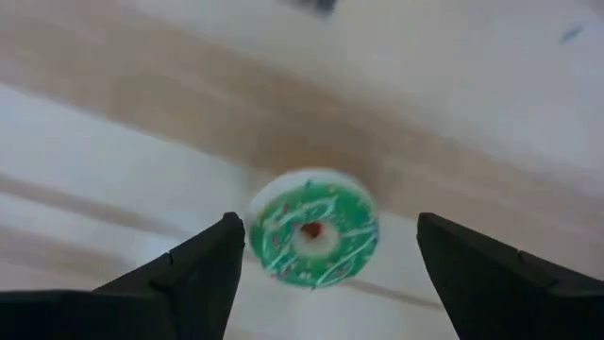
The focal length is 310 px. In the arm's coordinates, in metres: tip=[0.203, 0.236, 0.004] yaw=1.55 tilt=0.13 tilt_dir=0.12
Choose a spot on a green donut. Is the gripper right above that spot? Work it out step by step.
Green donut: pixel (313, 231)
Spot straight below the gripper: (334, 224)
Gap right in the image ≈ -0.007 m
Gap up in the image ≈ -0.002 m
Image right, in the arm's axes = (cos(yaw), sin(yaw)) = (cos(1.55), sin(1.55)) = (0.021, 1.000)
Image up, in the arm's axes = (-sin(yaw), cos(yaw)) = (-1.000, 0.021)
Move = gap right × image right + gap up × image up = -0.007 × (0.021, 1.000) + (-0.002) × (-1.000, 0.021) = (0.002, -0.007) m
Goal = tip + move = (0.203, 0.236) + (0.002, -0.007) = (0.205, 0.229) m
Distance to move = √(0.002² + (-0.007)²) = 0.007 m
Lined up (within 0.02 m)? 0.007 < 0.02, so yes
